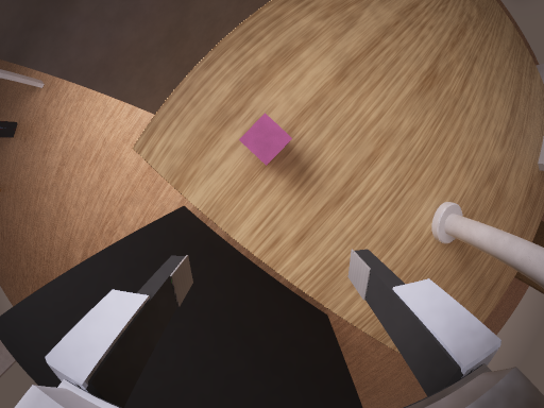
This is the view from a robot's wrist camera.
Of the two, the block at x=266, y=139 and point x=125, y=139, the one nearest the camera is the block at x=266, y=139.
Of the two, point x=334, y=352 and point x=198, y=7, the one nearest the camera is point x=198, y=7.
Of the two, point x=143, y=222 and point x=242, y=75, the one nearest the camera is point x=242, y=75.
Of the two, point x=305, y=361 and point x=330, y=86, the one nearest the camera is point x=330, y=86.
